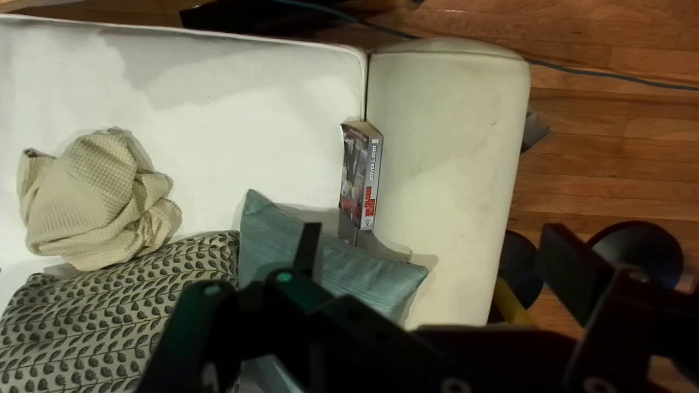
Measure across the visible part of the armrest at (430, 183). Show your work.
Actual size ≈ 20.5 cm
Endpoints: (380, 181), (513, 187)
Size in the image = √((513 - 380)² + (187 - 181)²) = 133 px
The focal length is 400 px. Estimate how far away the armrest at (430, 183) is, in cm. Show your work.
Depth = focal length × actual size / size in the image = 400 × 20.5 / 133 = 61.7 cm
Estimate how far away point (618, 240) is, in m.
1.313
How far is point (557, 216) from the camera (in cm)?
130.6
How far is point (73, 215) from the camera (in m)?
0.695
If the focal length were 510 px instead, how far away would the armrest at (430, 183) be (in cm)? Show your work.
Depth = focal length × actual size / size in the image = 510 × 20.5 / 133 = 78.6 cm
